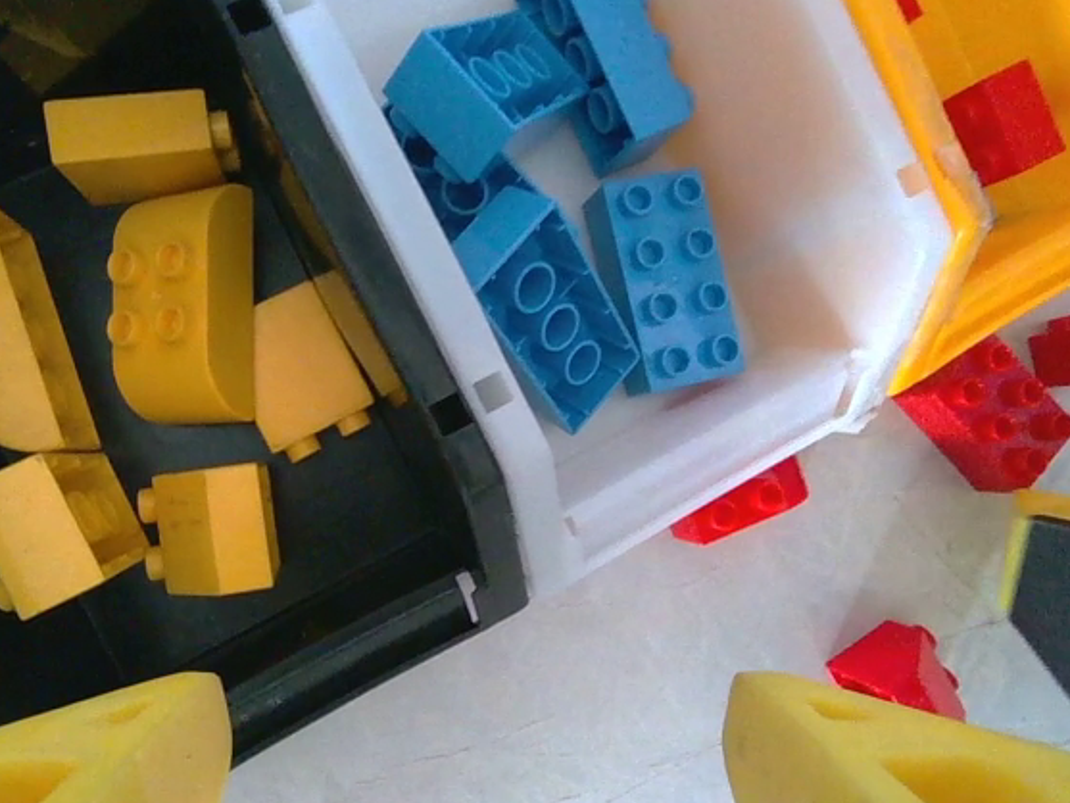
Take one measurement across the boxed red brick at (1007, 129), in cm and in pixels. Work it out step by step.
Physical size ≈ 3.1 cm
Edges: (984, 80), (1027, 170)
Size in pixels = √((1027 - 984)² + (170 - 80)²) = 100 px
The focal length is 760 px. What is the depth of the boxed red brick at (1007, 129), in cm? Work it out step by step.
Distance = focal length × physical size / size in pixels = 760 × 3.1 / 100 = 23.6 cm
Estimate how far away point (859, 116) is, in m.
0.176
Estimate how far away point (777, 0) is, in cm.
18.4
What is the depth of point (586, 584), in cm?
23.8
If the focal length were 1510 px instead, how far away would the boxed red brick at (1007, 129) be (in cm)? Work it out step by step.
Distance = focal length × physical size / size in pixels = 1510 × 3.1 / 100 = 46.8 cm
